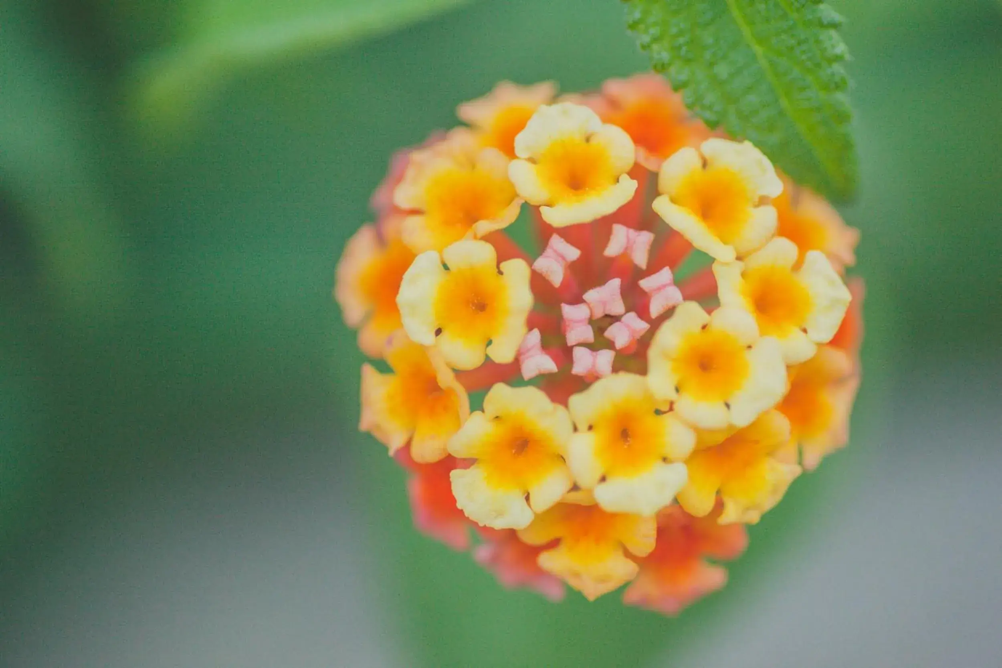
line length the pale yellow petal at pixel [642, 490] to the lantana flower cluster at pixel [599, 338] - 1.1 cm
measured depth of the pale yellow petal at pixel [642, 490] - 7.3 cm
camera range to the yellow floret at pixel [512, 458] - 7.6 cm
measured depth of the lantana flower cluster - 8.0 cm
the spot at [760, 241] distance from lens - 7.7 cm
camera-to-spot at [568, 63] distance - 10.8 cm
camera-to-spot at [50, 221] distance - 10.6 cm
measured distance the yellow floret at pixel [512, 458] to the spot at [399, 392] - 0.9 cm
